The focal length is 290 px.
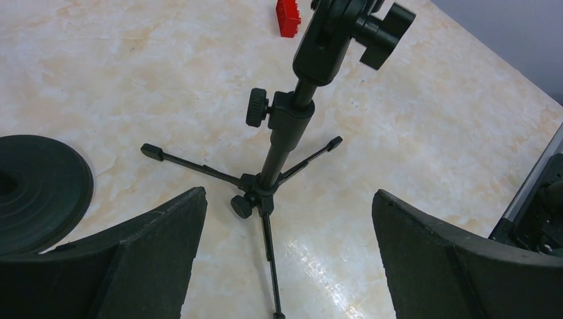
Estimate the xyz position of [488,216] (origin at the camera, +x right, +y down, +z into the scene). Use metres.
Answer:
(0.250, 0.071, 0.349)

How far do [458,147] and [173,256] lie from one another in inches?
15.97

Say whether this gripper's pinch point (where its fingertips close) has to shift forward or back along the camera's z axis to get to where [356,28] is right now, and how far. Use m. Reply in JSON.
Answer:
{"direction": "back", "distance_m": 0.033}

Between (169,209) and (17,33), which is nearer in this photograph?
(169,209)

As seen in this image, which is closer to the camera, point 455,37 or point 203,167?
point 203,167

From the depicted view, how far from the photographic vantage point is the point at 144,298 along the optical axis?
87 millimetres

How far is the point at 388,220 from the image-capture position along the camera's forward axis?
0.124m

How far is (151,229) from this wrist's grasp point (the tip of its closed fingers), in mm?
72

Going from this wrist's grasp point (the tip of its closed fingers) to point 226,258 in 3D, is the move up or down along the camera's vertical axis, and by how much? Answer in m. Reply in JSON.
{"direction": "down", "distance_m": 0.069}

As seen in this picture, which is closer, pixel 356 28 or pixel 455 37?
pixel 356 28

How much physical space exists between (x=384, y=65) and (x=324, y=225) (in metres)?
0.282

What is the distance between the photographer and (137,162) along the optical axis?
0.915 ft

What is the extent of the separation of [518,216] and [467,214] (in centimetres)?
7.3

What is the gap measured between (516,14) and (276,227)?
0.615m

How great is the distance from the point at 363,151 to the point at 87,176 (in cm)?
29.0

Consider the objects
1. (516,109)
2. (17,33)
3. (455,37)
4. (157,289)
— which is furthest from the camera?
(455,37)

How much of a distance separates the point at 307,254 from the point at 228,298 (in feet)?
0.267

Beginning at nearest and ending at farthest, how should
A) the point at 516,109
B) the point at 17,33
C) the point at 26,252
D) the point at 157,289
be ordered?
the point at 157,289
the point at 26,252
the point at 17,33
the point at 516,109

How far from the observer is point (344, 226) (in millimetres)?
299

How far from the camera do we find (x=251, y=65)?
14.79 inches

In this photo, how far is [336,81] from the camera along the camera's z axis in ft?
1.308

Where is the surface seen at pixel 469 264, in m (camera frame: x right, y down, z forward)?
(0.045, 0.026, 0.069)

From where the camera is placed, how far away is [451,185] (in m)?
0.359

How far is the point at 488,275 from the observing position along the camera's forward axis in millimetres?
63

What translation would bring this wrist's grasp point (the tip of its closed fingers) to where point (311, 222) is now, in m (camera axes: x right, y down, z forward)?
(0.025, 0.044, 0.143)

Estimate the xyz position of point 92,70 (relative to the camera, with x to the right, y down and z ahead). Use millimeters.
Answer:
(-215, -99, 315)

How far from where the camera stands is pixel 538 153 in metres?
0.430
